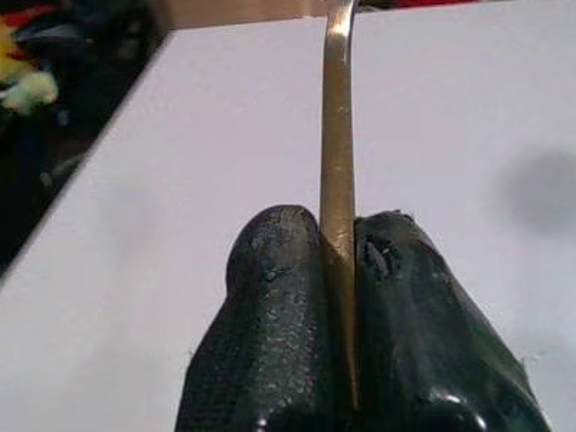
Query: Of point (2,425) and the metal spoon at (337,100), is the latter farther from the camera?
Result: No.
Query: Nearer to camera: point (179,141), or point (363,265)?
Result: Point (363,265).
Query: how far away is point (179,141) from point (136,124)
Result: Roughly 56 millimeters.
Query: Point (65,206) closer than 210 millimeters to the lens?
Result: No.
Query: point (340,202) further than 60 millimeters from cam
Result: Yes.
